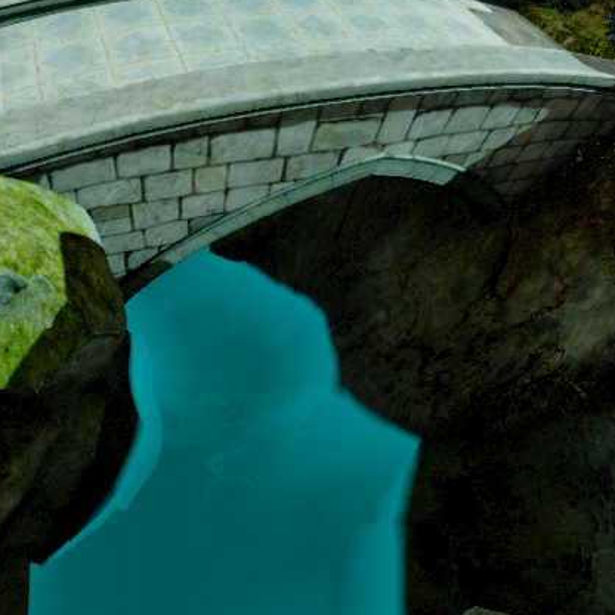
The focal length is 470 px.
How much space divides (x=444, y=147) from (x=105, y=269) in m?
5.59

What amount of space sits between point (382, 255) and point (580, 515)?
6.74 m

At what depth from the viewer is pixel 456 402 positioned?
11785 mm

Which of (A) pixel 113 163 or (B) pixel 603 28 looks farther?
(B) pixel 603 28

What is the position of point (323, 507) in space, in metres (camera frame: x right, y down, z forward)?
(0.34, 5.19, 13.33)

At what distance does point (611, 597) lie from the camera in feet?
28.1

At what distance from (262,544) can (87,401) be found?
27.0 ft

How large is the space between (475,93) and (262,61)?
332 centimetres

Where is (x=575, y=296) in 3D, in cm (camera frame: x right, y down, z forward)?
(535, -30, 1002)

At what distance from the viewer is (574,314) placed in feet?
33.0

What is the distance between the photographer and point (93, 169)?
5246 millimetres

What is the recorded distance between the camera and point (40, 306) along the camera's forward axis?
465cm

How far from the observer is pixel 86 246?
17.3 ft

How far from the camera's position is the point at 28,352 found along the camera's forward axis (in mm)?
4739

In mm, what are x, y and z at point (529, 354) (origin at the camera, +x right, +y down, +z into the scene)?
(4649, 897, 10591)

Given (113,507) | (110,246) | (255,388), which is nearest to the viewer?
(110,246)

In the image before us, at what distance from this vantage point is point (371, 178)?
39.3ft

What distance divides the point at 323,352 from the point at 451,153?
7197mm

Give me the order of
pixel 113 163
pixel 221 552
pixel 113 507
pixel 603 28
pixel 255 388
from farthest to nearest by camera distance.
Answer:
pixel 255 388
pixel 221 552
pixel 113 507
pixel 603 28
pixel 113 163

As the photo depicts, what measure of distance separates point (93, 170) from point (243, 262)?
904 cm

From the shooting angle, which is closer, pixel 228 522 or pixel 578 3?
pixel 578 3

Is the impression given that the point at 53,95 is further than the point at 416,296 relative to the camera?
No

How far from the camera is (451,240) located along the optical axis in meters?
11.5
